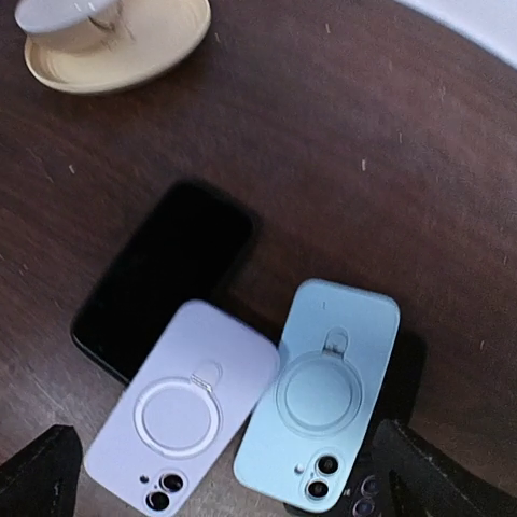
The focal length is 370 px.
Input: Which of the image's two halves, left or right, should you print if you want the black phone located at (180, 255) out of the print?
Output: Right.
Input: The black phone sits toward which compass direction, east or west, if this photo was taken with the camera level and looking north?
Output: West.
